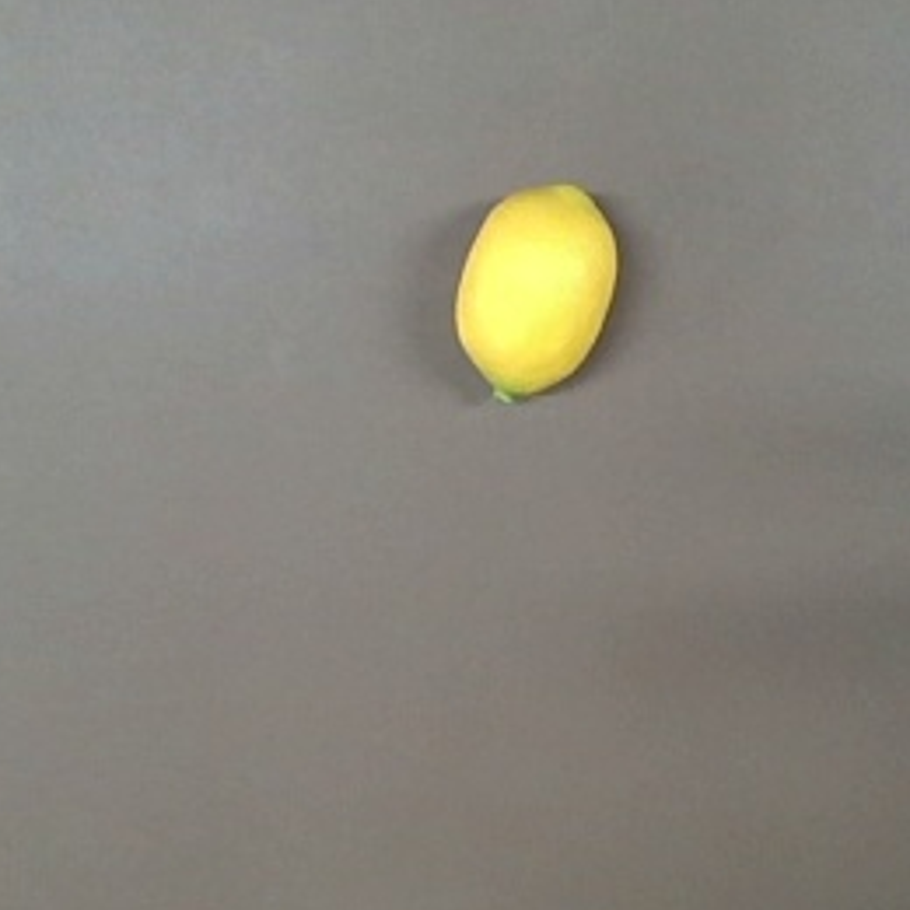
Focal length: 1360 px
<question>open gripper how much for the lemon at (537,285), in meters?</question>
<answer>Width-wise, the lemon at (537,285) comes in at 0.059 meters.</answer>
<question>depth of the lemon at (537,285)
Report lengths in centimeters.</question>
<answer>The camera sees the lemon at (537,285) at a depth of 53.8 centimeters.</answer>
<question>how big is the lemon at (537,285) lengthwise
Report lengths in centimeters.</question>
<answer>Taking its longest dimension, the lemon at (537,285) measures about 9.0 centimeters.</answer>
